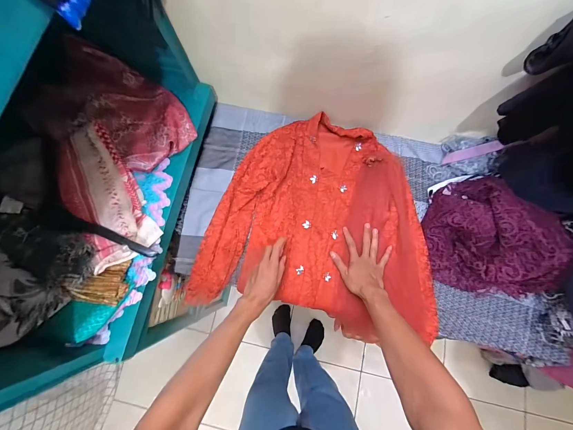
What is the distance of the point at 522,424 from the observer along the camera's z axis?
1.147 metres

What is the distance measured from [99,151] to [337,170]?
58.7 centimetres

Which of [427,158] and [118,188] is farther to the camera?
[427,158]

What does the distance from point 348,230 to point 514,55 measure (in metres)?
0.450

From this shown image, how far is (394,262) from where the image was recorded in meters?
0.625

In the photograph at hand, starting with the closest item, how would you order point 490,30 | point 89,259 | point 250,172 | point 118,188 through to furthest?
point 490,30 → point 89,259 → point 118,188 → point 250,172

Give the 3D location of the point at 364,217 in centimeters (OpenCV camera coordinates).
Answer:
(20.5, 0.6, 64.9)

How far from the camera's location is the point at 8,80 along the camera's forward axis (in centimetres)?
24.4

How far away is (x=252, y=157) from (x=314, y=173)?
0.177 metres

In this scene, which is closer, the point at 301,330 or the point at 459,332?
the point at 459,332

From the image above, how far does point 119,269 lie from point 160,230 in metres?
0.112

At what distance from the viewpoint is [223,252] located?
25.11 inches

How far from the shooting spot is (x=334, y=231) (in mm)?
642

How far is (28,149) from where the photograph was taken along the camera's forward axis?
0.558 metres

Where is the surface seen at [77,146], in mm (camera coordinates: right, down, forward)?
(-482, -159, 568)

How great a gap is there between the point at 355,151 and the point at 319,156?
0.102 metres

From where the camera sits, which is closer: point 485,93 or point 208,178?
point 485,93

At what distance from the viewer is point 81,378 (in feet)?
3.334

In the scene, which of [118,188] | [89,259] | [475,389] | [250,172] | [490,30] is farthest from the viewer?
[475,389]

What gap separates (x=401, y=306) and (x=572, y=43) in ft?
1.779

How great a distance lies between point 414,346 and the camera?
0.379m

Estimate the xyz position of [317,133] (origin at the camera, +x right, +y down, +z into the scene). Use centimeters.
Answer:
(8.5, -22.7, 68.7)

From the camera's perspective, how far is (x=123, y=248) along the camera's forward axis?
53.2 centimetres
